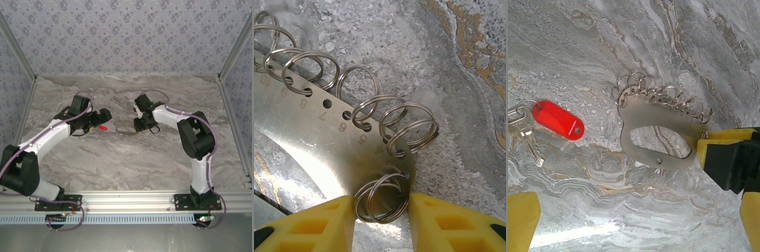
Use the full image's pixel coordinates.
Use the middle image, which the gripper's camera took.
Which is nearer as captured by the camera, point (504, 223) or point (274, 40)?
point (504, 223)

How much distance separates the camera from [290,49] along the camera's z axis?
8.9cm

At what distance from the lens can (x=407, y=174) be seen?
91mm

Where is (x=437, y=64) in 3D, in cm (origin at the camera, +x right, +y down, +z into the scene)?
(2.4, -2.6, 8.6)

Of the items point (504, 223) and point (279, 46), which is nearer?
point (504, 223)

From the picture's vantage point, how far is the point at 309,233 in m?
0.07

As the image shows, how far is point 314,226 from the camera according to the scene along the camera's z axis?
2.84 inches

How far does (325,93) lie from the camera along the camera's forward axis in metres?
0.09

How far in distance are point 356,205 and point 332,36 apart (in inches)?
2.98

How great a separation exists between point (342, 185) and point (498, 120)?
0.244ft

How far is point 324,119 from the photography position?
90 mm

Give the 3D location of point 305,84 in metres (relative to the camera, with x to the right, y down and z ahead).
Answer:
(-0.033, -0.018, 0.090)

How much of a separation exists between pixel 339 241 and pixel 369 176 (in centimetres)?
3.2

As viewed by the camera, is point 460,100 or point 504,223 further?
point 460,100

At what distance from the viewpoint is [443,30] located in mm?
83

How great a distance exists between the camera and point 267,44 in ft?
0.30

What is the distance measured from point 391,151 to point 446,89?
0.04 meters
